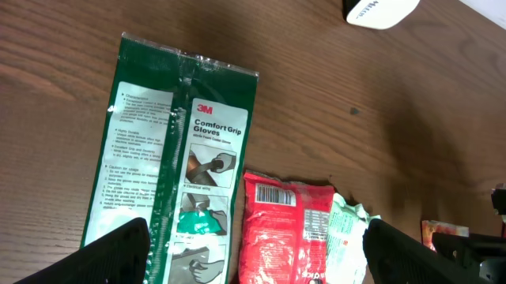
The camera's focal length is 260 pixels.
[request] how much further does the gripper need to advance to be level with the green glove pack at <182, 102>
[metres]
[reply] ~0.174 m
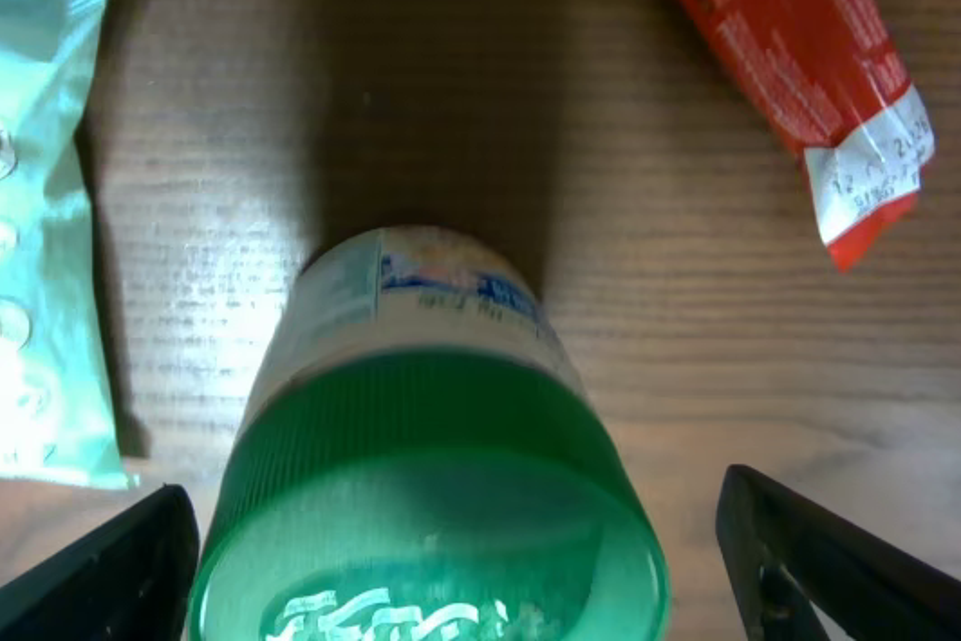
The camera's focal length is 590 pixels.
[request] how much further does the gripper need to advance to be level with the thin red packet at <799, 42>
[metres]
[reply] ~0.056 m
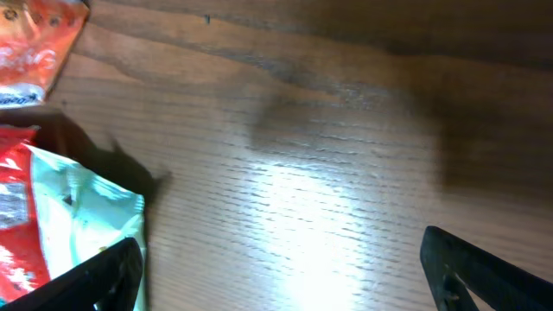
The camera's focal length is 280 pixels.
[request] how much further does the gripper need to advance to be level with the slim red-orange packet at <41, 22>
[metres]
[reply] ~0.069 m
